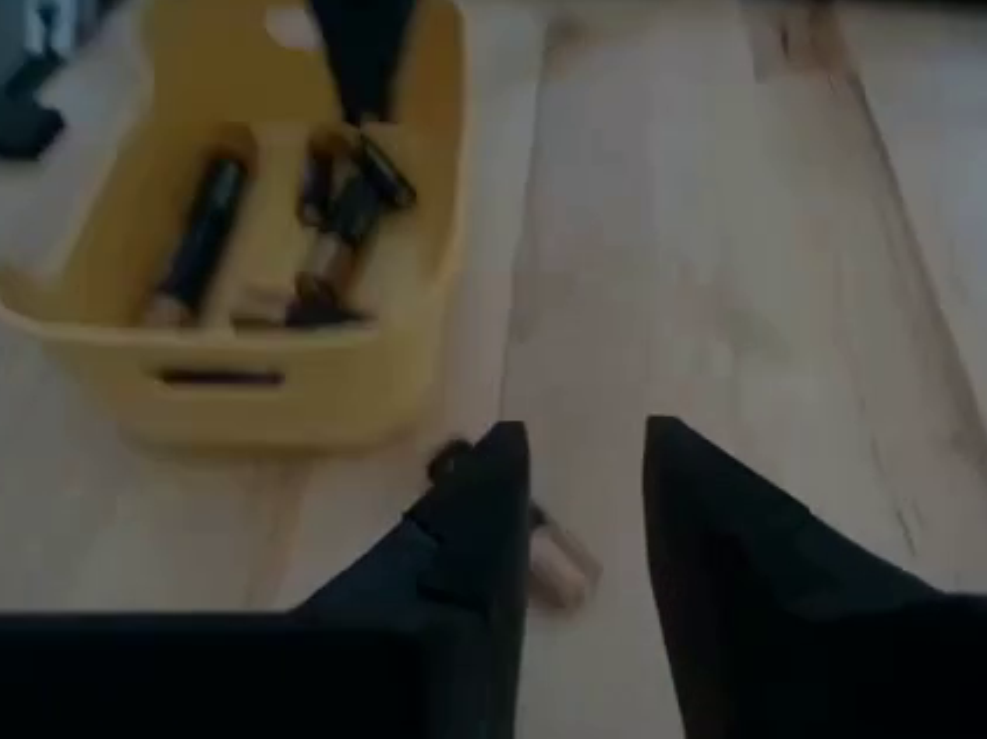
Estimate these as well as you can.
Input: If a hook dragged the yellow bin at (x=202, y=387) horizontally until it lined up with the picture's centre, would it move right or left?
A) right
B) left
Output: A
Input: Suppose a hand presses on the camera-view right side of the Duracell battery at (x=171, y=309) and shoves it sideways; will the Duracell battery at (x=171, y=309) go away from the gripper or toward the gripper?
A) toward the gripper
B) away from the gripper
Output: B
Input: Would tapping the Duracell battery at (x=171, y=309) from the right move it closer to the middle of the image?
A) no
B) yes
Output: A
